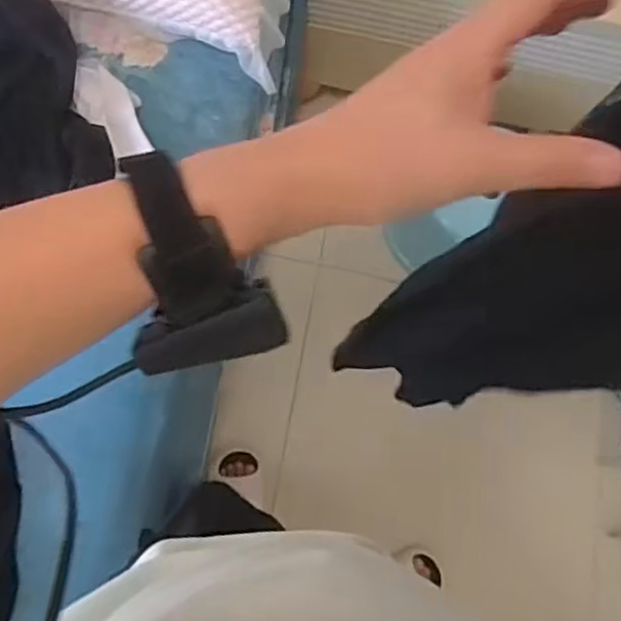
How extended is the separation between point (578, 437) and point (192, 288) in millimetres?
1411

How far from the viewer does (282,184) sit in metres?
0.277

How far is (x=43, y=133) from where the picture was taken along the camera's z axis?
839mm

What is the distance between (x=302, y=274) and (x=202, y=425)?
48.8 centimetres

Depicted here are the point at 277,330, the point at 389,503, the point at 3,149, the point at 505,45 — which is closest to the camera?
the point at 505,45

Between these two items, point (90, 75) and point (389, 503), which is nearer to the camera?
point (90, 75)

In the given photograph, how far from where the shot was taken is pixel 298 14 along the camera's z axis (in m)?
1.132

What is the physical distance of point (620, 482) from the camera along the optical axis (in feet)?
5.020

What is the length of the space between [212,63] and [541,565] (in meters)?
1.218

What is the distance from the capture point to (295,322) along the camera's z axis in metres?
1.498

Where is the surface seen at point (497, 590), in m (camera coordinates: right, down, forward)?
(0.372, 0.565, 1.556)

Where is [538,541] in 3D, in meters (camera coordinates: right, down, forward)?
(0.460, 0.467, 1.567)

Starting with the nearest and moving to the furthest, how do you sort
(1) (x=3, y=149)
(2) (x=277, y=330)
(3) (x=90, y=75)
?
(2) (x=277, y=330) → (1) (x=3, y=149) → (3) (x=90, y=75)

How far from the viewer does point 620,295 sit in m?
0.524

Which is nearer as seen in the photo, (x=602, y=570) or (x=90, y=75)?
(x=90, y=75)

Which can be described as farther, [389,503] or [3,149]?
[389,503]

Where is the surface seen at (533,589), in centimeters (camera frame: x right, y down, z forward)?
(44.4, 56.1, 156.0)

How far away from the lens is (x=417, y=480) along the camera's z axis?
57.87 inches

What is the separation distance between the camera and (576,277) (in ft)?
1.802

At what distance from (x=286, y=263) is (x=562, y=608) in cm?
89.0

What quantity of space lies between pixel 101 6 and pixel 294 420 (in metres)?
0.890

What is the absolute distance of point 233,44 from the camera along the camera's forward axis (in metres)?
0.941

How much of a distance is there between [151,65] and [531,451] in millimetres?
1116
